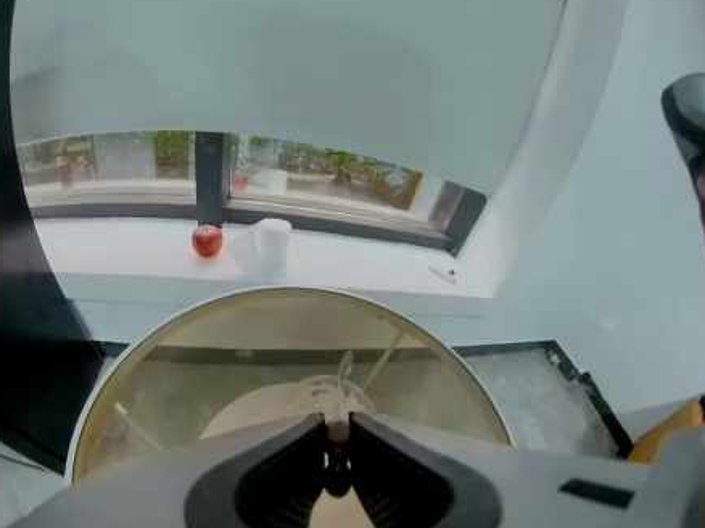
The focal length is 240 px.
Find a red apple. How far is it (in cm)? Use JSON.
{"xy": [205, 240], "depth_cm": 54.4}
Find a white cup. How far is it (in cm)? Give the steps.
Pixel: (271, 240)
Edges: (272, 218), (272, 269)
Span in the image = 269 - 218 = 51 px
Real span ≈ 12.7 cm
Depth = focal length * real span / span in the image = 240 * 12.7 / 51 = 59.8 cm
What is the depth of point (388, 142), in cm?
56.5
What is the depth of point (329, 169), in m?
0.807
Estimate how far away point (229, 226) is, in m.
0.713
